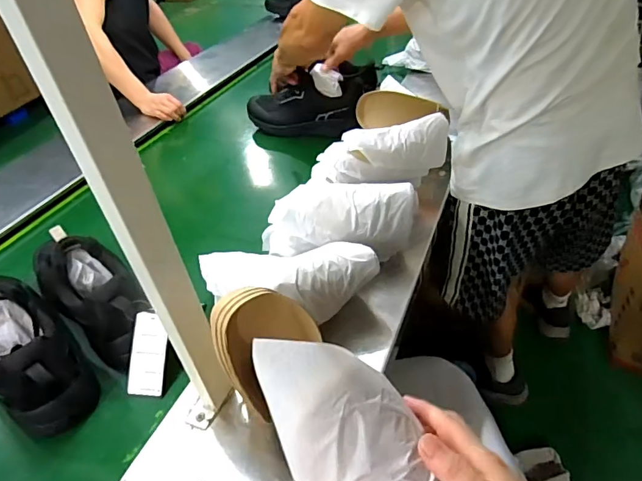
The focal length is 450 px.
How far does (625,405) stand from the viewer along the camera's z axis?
46.76 inches

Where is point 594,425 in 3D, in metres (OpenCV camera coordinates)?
(0.732, 0.493, 1.190)

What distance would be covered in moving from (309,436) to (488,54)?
0.564 m

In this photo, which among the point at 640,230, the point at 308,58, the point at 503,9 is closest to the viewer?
the point at 503,9

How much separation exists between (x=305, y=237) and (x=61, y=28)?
1.395 ft

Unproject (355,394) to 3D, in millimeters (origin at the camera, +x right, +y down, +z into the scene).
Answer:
(26, 112, 332)

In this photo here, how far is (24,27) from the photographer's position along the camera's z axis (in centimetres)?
28.3

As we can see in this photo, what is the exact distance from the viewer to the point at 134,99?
4.043 ft

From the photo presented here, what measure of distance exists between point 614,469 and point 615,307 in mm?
459

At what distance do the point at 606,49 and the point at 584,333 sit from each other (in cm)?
99.9

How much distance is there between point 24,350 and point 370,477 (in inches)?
17.45

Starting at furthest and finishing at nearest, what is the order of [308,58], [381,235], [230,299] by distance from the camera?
[308,58] → [381,235] → [230,299]

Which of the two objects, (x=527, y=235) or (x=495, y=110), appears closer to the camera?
(x=495, y=110)

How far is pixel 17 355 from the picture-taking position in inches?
21.45

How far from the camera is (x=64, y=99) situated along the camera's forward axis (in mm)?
313

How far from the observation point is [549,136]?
2.189ft

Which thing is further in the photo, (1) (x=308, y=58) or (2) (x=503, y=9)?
(1) (x=308, y=58)

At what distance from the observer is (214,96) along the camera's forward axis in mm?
1365

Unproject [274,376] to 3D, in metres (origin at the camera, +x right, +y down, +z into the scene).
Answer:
(-0.034, 0.098, 0.332)

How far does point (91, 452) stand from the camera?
583 millimetres

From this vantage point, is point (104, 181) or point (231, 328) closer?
point (104, 181)

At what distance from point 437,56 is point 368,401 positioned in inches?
22.91

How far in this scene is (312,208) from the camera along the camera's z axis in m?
0.680
